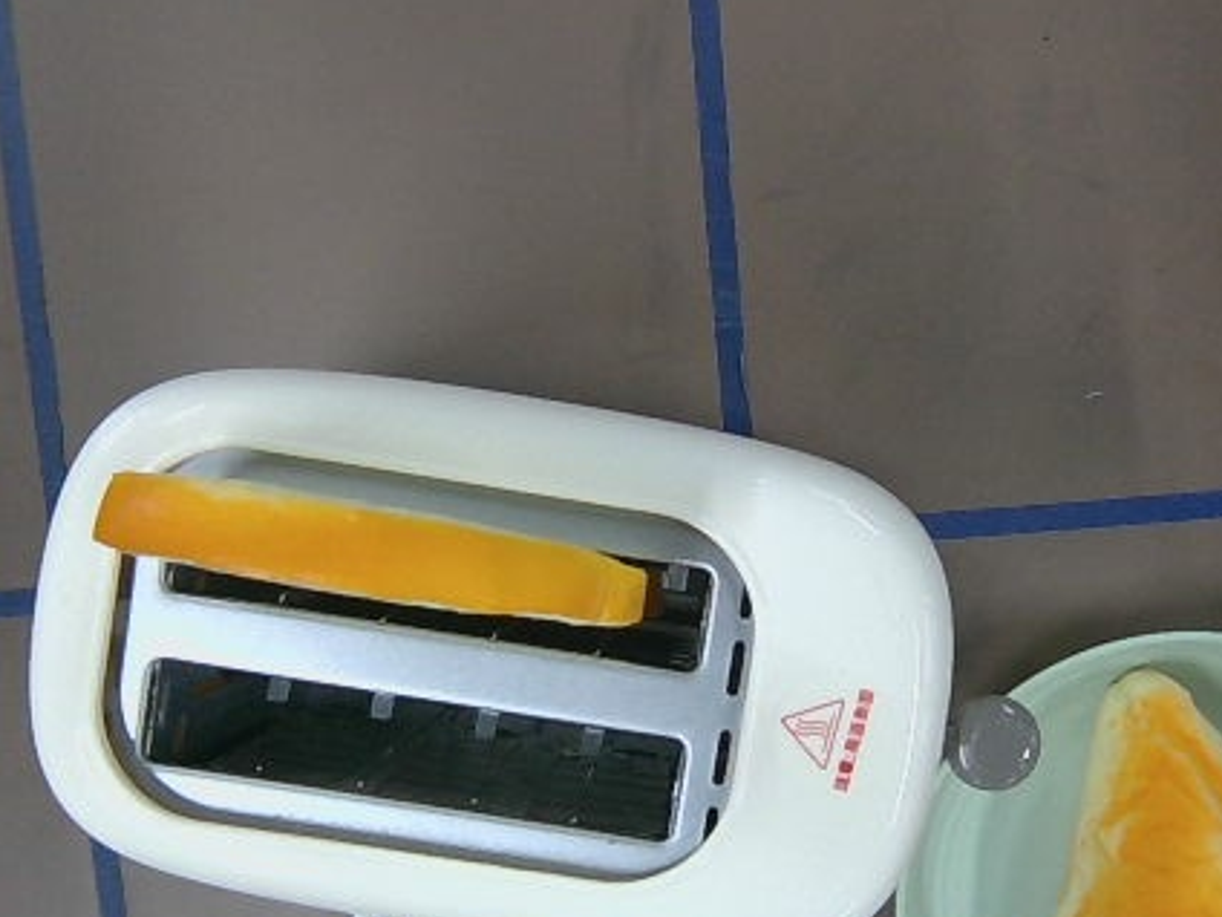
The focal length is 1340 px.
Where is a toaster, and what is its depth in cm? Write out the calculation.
Pixel: (693, 782)
Edge pixels: (40, 594), (943, 733)
Span in pixels = sqrt((943 - 40)**2 + (733 - 594)**2) = 914 px
True span ~ 21.8 cm
Distance = focal length * true span / span in pixels = 1340 * 21.8 / 914 = 32.0 cm
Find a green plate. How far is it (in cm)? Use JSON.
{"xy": [975, 912], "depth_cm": 49.1}
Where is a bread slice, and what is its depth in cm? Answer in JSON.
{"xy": [1191, 898], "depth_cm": 44.2}
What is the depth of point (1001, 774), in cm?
34.0
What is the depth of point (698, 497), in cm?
31.5
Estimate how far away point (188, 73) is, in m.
0.462
